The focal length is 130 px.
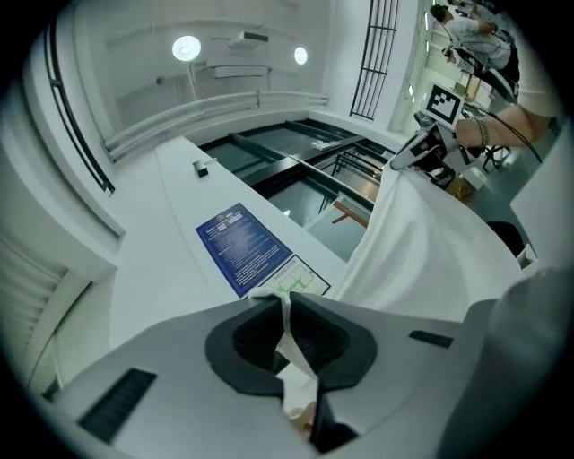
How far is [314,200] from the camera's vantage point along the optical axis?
149.9 cm

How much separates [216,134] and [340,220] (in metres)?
3.048

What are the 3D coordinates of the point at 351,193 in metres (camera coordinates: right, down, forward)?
(0.725, -0.377, 1.387)

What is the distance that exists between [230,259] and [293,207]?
953 mm

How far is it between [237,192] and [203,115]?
2657 millimetres

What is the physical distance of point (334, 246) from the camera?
108.1 cm

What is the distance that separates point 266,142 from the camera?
2613 mm

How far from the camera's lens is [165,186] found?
91.9 cm

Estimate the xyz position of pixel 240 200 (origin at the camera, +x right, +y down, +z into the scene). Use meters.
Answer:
(-0.280, -0.170, 0.822)

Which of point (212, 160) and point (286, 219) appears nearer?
point (286, 219)

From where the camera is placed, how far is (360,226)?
4.047ft

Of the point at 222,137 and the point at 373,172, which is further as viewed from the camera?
the point at 222,137

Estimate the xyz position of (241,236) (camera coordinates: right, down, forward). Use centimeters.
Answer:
(-22.0, 4.5, 66.6)

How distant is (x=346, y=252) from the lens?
41.55 inches

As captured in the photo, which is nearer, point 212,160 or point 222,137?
point 212,160

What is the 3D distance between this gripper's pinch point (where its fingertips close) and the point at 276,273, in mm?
478

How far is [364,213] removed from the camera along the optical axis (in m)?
1.334

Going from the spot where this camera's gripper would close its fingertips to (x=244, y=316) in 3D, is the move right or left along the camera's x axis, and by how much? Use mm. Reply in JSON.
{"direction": "left", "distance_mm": 32}

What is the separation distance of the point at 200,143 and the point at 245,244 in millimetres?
2815

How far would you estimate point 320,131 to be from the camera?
280.7 centimetres

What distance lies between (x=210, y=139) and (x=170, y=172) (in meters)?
1.836

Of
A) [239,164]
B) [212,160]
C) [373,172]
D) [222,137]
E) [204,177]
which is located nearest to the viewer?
[204,177]

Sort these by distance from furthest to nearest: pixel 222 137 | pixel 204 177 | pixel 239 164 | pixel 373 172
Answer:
pixel 222 137, pixel 239 164, pixel 373 172, pixel 204 177

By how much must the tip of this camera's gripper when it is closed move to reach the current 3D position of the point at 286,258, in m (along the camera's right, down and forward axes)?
(-0.003, 0.090, 0.497)

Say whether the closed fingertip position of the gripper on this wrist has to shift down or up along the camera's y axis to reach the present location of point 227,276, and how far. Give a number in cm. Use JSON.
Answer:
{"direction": "down", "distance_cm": 16.1}

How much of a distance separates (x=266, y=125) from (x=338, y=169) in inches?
97.11

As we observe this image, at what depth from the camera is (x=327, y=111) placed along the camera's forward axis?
3614 millimetres
